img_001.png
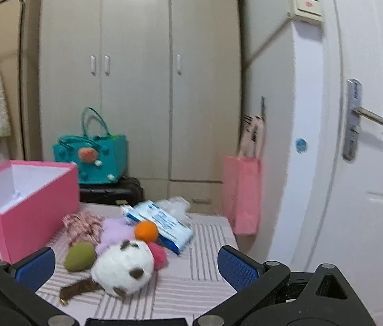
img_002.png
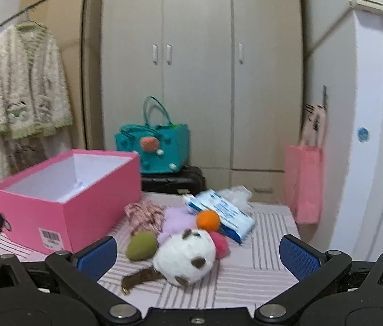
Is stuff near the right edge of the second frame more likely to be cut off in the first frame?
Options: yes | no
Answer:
no
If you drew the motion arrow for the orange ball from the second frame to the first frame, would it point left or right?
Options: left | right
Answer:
left
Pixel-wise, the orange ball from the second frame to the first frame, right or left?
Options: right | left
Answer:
left
